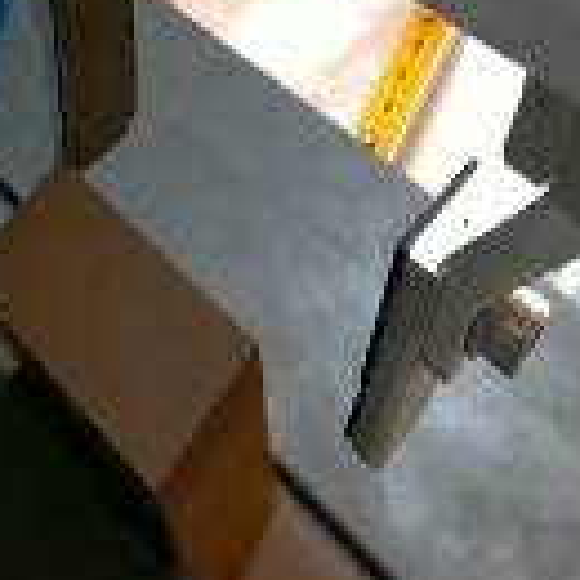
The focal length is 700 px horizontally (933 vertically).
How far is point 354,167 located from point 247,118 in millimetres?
83

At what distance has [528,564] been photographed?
0.374 meters

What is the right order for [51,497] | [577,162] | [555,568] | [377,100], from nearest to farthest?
1. [577,162]
2. [51,497]
3. [555,568]
4. [377,100]

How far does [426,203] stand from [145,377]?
38.5 centimetres

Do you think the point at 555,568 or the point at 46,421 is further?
the point at 555,568

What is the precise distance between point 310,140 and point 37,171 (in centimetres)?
19.5

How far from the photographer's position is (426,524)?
1.244ft

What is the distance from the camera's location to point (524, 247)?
10.2 centimetres

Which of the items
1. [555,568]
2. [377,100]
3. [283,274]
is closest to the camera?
[555,568]

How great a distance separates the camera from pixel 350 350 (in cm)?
43.1

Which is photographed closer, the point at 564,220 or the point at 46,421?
the point at 564,220

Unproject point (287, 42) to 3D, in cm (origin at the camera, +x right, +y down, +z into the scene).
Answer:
(-0.5, -15.8, 63.1)

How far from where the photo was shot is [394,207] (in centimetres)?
49.4

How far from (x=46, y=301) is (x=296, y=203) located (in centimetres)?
35.2

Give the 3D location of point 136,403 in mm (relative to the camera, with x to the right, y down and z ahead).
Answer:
(-30, 17, 135)

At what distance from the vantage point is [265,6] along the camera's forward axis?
24.90 inches

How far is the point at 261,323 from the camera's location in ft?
1.428

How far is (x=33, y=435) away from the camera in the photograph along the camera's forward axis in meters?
0.163

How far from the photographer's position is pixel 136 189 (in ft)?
1.580

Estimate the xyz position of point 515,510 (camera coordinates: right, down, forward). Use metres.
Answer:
(0.119, 0.090, 0.389)

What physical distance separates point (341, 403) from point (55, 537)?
0.874 ft

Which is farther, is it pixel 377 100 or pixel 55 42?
pixel 377 100
